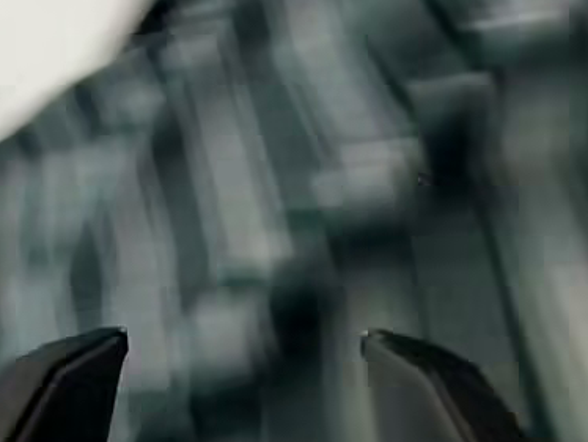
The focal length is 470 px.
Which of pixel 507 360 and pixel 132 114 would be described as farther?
pixel 132 114

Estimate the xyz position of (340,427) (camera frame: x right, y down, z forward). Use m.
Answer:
(0.011, 0.050, 0.112)

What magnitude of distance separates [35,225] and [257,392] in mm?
141

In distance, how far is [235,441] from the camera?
117mm

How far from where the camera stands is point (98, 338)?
3.17 inches

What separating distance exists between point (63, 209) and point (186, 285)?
0.087m

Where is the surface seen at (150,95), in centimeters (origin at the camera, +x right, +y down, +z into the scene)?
(-6.5, -5.6, 21.7)

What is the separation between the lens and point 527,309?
11.4 centimetres

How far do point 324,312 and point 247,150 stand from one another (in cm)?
7.2

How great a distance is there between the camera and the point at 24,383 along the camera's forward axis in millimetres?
62

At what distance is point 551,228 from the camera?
4.76 inches

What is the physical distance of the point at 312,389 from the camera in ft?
0.390

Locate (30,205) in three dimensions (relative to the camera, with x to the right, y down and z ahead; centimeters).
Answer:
(-12.3, -0.8, 21.2)

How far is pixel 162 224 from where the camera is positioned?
0.561 feet

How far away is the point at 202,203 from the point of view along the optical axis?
16.9 cm

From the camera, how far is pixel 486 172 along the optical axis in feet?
0.438

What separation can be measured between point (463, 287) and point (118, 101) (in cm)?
17.6

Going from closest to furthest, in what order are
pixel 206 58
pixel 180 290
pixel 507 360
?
pixel 507 360 → pixel 180 290 → pixel 206 58

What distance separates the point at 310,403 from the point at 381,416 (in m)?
0.033

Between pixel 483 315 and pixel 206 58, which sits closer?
pixel 483 315

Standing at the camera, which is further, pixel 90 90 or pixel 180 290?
pixel 90 90

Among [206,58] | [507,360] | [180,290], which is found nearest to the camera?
[507,360]
